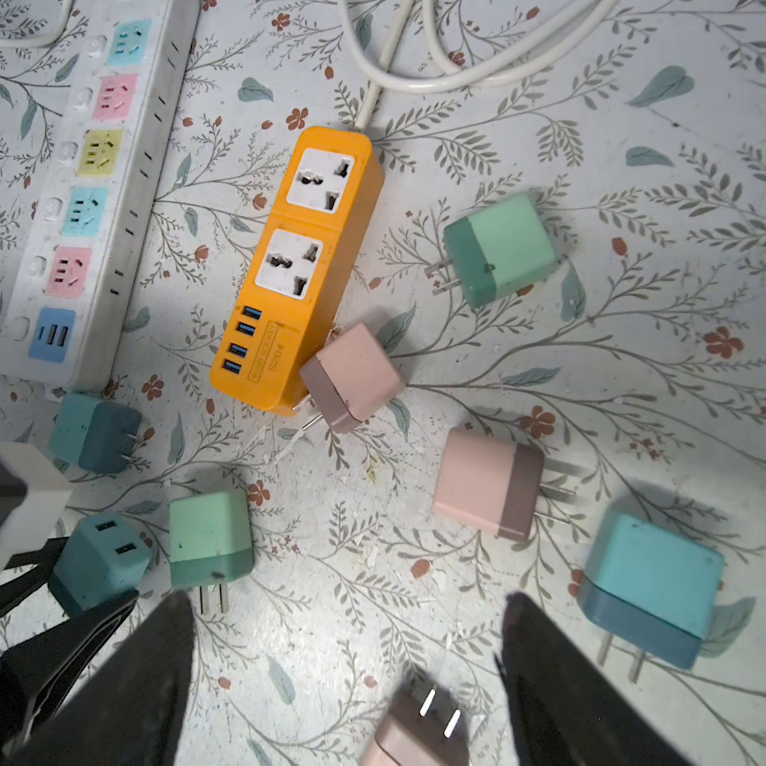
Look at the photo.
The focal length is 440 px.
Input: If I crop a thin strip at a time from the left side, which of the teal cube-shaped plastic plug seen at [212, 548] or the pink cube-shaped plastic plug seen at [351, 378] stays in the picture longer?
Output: The pink cube-shaped plastic plug.
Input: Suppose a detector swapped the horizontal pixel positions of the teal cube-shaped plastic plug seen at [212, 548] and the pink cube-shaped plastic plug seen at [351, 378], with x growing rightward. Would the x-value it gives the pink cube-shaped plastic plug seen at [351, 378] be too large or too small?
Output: Too small.
